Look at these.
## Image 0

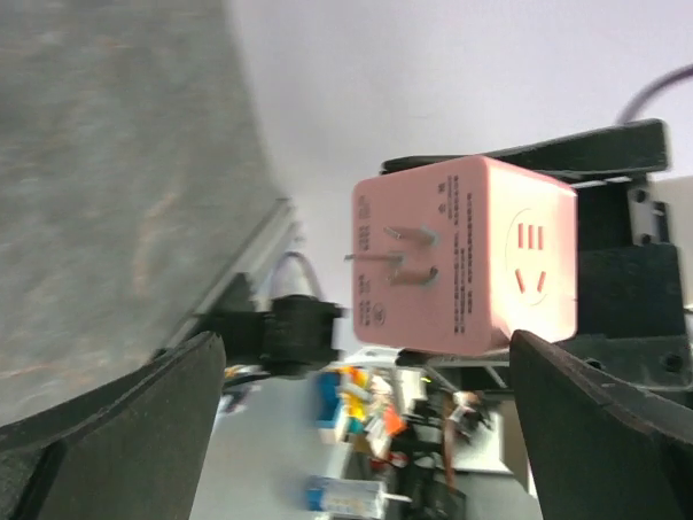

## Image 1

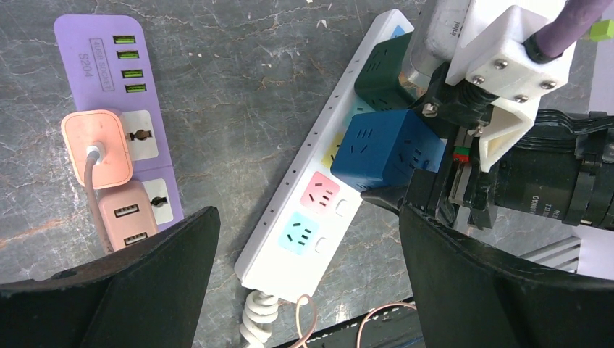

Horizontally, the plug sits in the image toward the left.
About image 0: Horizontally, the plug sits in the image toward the right.
